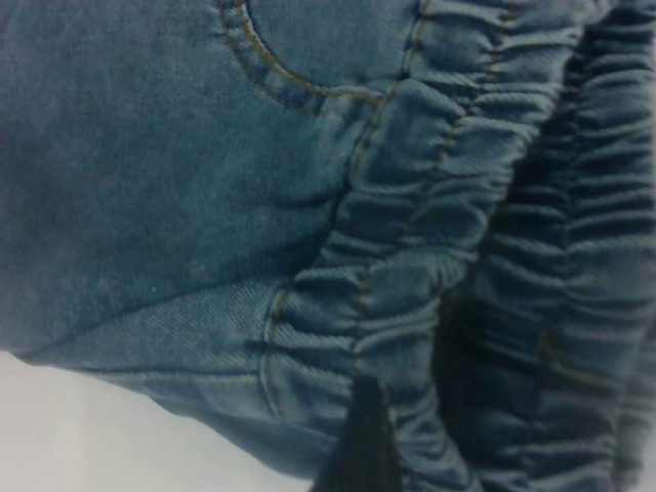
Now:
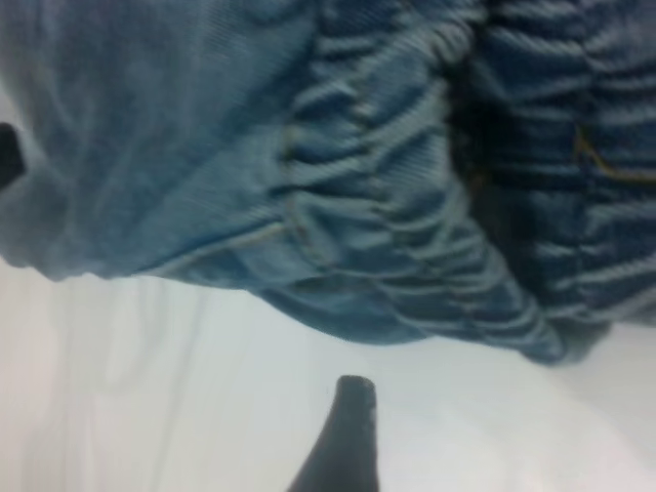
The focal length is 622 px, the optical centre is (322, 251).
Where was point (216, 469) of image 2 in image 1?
out of view
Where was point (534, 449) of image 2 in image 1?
out of view
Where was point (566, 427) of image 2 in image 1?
out of view
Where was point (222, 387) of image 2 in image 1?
out of view
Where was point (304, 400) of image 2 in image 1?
out of view
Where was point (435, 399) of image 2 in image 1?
out of view
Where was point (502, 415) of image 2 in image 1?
out of view
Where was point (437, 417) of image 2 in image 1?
out of view
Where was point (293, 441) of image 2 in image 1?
out of view
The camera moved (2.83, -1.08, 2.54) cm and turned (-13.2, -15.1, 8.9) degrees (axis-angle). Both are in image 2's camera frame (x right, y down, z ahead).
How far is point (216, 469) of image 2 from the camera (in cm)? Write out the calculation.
Same point in image 1: out of view, so can't triangulate
Depth ≈ 29.7 cm
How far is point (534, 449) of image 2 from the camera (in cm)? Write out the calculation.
Same point in image 1: out of view, so can't triangulate
Depth ≈ 17.0 cm
